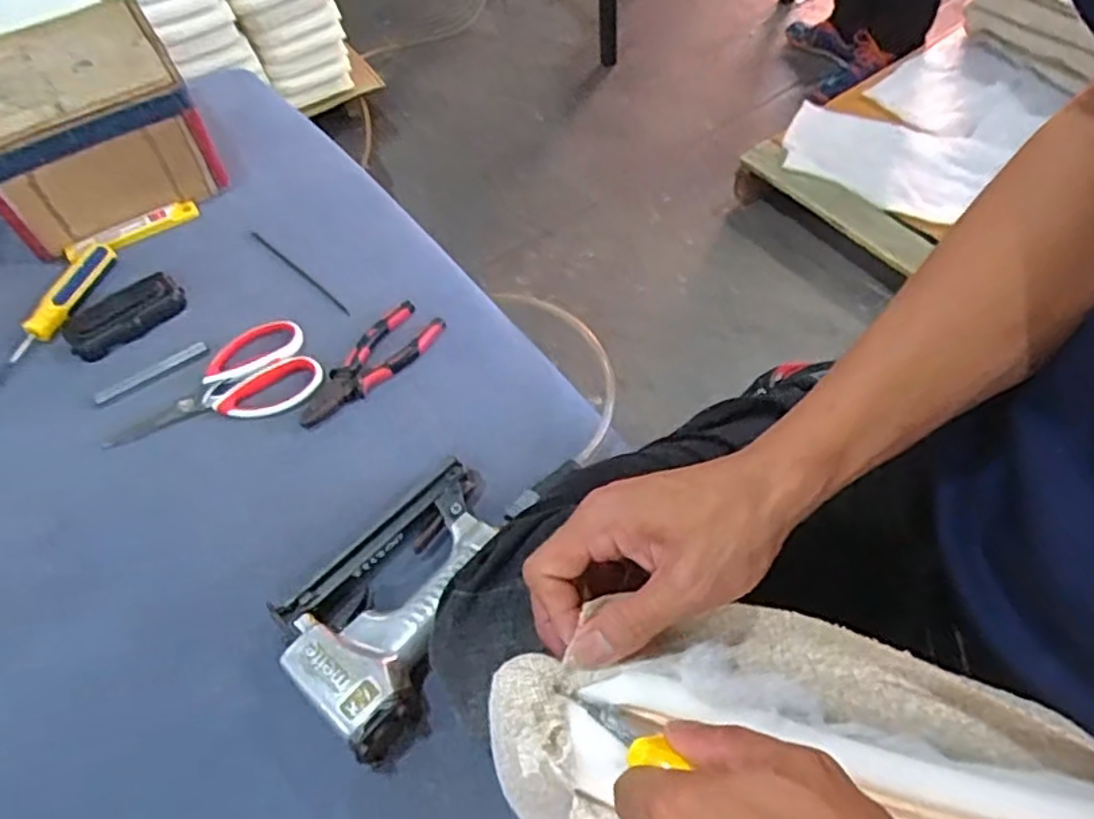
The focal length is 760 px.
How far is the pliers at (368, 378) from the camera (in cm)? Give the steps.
Edge pixels: (301, 425), (440, 318)
True span across the line of sight ≈ 15.9 cm
Apparent span = √((440 - 301)² + (425 - 318)²) = 175 px
Depth = focal length · true span / apparent span = 760 · 15.9 / 175 = 69.1 cm
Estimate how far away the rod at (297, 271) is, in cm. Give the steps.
Edge pixels: (252, 231), (350, 313)
True span across the line of sight ≈ 13.0 cm
Apparent span = √((350 - 252)² + (313 - 231)²) = 128 px
Depth = focal length · true span / apparent span = 760 · 13.0 / 128 = 77.2 cm
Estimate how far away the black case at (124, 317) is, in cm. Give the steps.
Edge pixels: (70, 348), (181, 287)
True span across the line of sight ≈ 12.3 cm
Apparent span = √((181 - 70)² + (348 - 287)²) = 127 px
Depth = focal length · true span / apparent span = 760 · 12.3 / 127 = 73.6 cm
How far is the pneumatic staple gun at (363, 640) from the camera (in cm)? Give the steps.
Edge pixels: (298, 691), (494, 529)
True span across the line of sight ≈ 18.3 cm
Apparent span = √((494 - 298)² + (691 - 529)²) = 254 px
Depth = focal length · true span / apparent span = 760 · 18.3 / 254 = 54.8 cm
